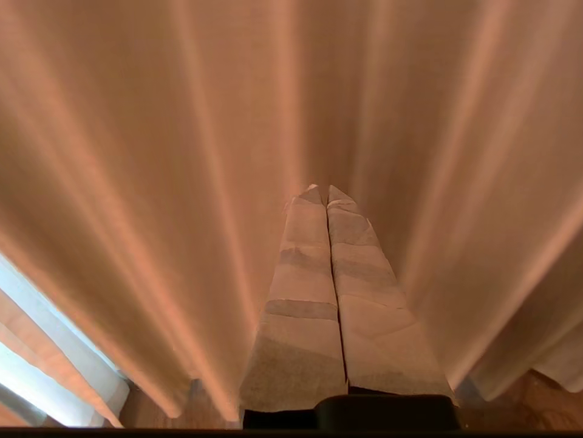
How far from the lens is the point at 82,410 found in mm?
962

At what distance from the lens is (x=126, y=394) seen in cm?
107.3

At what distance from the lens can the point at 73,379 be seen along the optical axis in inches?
34.23

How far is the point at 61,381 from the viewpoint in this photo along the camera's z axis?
853mm

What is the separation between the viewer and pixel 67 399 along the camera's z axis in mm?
913
